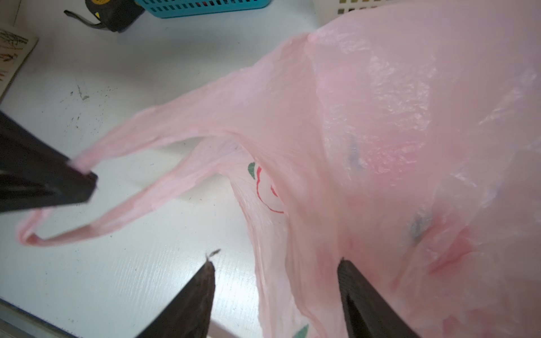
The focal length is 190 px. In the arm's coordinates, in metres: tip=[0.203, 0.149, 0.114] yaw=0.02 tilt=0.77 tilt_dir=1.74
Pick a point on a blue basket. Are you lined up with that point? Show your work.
Blue basket: at (183, 11)
Going straight down, the gripper lands at: (290, 248)
Error right in the picture ≈ -0.149 m
Error up in the picture ≈ 0.308 m
Picture right, in the arm's axes = (cos(yaw), sin(yaw)) = (cos(0.02), sin(0.02)) = (1.000, 0.020)
Picture up, in the arm's axes = (-sin(yaw), cos(yaw)) = (-0.020, 1.000)
Move = error right · picture right + error up · picture up = -0.149 · (1.000, 0.020) + 0.308 · (-0.020, 1.000) = (-0.155, 0.305) m
Target = tip + move = (0.203, 0.149) + (-0.155, 0.305) = (0.048, 0.454) m
Distance to move = √((-0.155)² + 0.305²) = 0.342 m
Lined up (within 0.02 m)? 0.342 ≥ 0.02, so no
